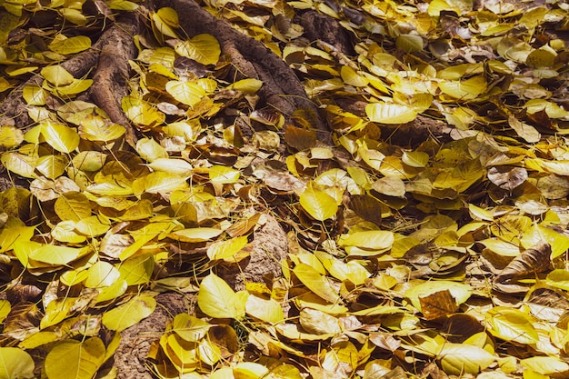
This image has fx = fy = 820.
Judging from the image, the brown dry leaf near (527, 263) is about 10 centimetres long.
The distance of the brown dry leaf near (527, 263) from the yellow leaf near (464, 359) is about 22 centimetres.
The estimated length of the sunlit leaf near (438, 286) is 10 centimetres.
